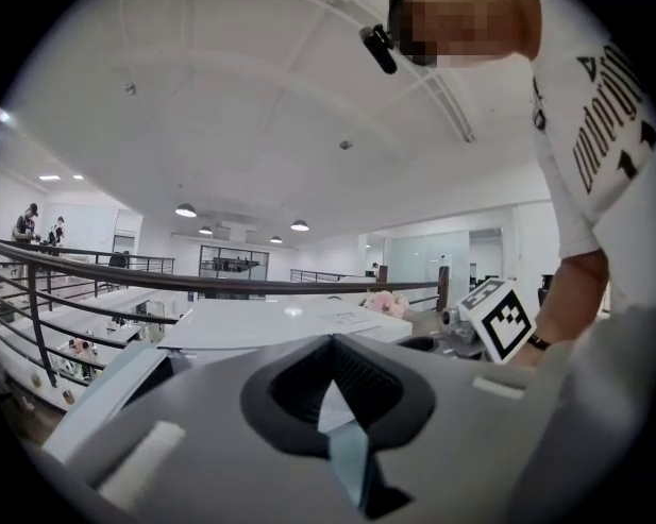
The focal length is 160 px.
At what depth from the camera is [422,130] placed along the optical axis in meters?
2.012

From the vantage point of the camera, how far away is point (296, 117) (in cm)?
213.5

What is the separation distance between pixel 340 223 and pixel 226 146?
338.3 centimetres

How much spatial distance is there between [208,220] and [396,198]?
21.099 ft

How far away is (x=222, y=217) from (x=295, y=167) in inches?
149.56

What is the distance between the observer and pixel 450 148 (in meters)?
2.195

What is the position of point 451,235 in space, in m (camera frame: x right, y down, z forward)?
(3.232, -0.681, 3.574)

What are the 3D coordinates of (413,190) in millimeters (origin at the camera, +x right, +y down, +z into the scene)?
(1689, -1406, 2801)

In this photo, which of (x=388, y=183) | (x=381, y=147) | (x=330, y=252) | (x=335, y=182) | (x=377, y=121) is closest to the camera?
(x=377, y=121)

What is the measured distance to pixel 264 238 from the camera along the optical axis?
5922 mm

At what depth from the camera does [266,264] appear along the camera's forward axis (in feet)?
19.628

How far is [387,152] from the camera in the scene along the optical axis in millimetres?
2756

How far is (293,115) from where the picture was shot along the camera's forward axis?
2084mm

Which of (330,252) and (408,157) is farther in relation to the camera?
(330,252)

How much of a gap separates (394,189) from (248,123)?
125.79 inches

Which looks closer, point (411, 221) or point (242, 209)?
point (411, 221)

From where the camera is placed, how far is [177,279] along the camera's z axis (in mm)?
586

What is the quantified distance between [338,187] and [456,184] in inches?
114.59

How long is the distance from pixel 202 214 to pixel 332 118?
5746 millimetres

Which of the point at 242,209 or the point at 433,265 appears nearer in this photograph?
the point at 433,265

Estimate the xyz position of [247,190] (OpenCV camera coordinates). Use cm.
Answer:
(-254.0, -223.8, 445.9)

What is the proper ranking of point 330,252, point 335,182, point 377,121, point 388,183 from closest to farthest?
point 377,121
point 388,183
point 335,182
point 330,252

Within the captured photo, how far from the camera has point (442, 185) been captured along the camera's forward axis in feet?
7.740
